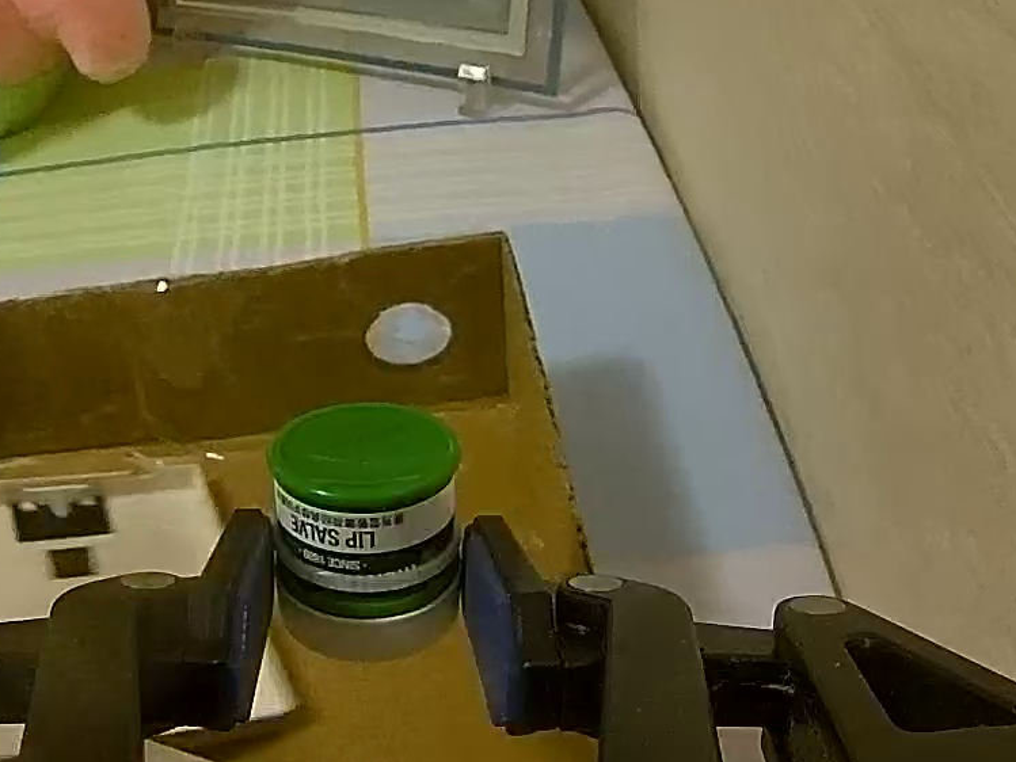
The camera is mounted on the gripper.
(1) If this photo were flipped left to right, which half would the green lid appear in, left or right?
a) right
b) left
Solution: a
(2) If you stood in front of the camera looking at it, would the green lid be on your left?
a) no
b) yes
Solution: a
